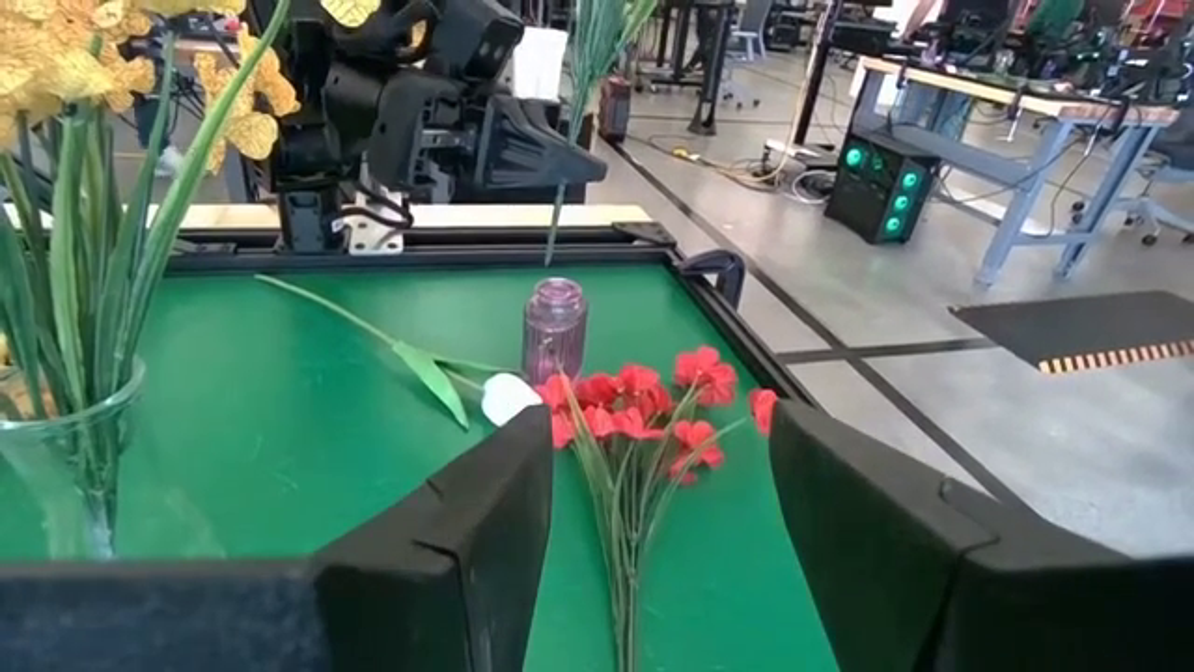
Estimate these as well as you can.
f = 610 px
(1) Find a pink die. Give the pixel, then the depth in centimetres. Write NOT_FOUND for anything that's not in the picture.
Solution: NOT_FOUND
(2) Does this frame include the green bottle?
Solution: no
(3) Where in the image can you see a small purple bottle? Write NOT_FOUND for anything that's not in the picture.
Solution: <556, 331>
